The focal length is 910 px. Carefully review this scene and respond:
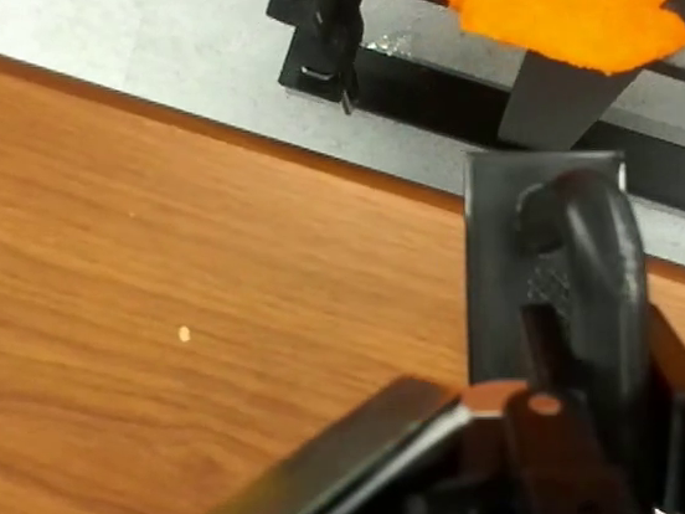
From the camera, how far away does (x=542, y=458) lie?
0.362 ft

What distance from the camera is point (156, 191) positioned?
34.1cm

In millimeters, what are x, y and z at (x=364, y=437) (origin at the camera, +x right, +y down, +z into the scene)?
(3, 23, 115)

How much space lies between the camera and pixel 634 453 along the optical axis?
13.0cm

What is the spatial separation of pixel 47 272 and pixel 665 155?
0.823 metres

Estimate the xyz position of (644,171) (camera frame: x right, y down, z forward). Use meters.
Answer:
(0.344, -0.097, 1.009)

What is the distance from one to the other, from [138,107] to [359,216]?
0.301 ft

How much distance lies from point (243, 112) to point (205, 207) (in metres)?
0.765

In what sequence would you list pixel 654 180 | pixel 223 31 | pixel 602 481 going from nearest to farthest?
pixel 602 481 → pixel 654 180 → pixel 223 31

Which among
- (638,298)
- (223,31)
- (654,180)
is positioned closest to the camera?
(638,298)

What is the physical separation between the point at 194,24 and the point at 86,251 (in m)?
0.801

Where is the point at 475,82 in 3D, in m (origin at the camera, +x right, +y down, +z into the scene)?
(0.152, -0.199, 1.030)

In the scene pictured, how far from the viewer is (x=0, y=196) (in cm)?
34.8

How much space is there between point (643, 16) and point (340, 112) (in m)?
0.774

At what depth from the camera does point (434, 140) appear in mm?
1061

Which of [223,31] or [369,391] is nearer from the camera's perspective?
[369,391]

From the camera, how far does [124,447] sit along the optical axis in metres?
0.340

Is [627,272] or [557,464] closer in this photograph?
[557,464]

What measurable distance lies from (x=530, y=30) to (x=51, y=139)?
178 mm

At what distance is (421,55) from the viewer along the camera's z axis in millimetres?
1061

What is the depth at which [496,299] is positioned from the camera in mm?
179

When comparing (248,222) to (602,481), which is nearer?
(602,481)

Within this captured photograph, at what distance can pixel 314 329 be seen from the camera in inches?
13.13
